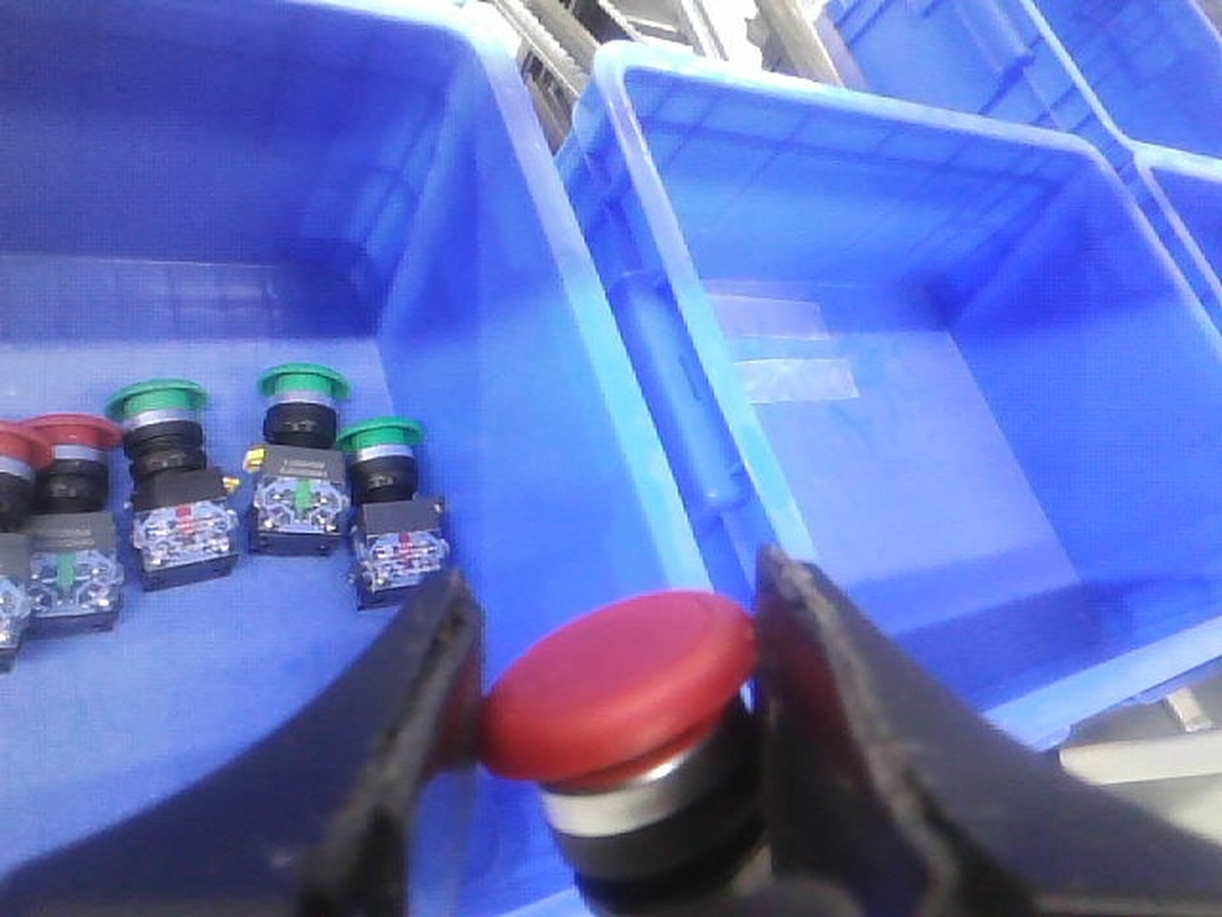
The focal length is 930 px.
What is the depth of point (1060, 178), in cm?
65.2
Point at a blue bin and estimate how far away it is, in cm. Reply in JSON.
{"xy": [923, 352], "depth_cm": 71.0}
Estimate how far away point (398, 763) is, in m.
0.065
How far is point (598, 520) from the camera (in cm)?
32.3
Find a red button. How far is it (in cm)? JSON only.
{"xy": [634, 679], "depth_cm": 8.8}
